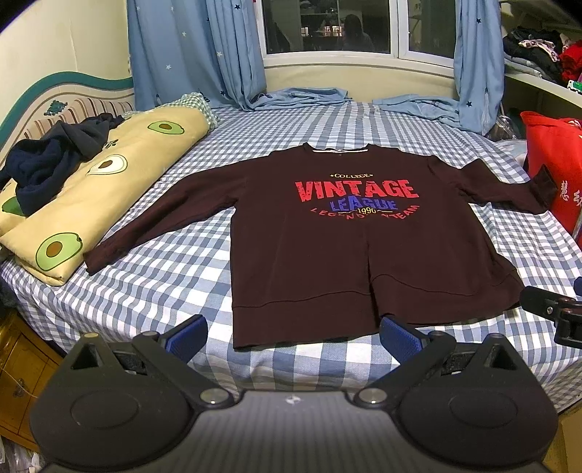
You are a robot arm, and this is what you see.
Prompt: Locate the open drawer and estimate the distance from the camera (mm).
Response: no open drawer in view

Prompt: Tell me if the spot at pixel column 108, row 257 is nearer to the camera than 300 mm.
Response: no

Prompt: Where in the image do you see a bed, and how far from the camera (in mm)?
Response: column 152, row 291, 366 mm

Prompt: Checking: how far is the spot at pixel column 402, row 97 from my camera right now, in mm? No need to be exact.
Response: approximately 1130 mm

